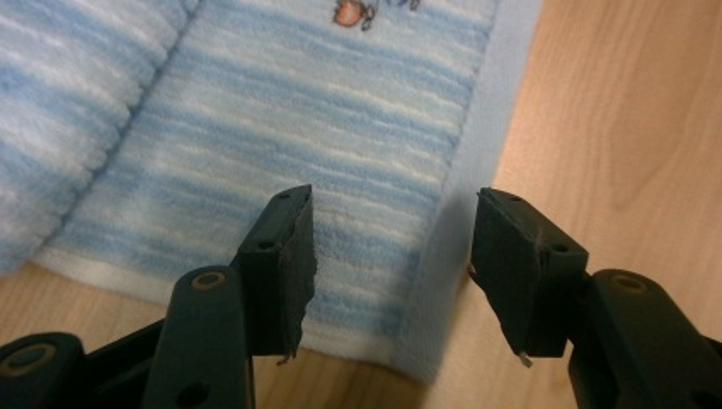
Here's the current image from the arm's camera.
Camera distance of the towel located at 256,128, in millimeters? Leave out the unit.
125
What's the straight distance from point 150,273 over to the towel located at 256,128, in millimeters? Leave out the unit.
59
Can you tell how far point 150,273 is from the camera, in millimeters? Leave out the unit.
120
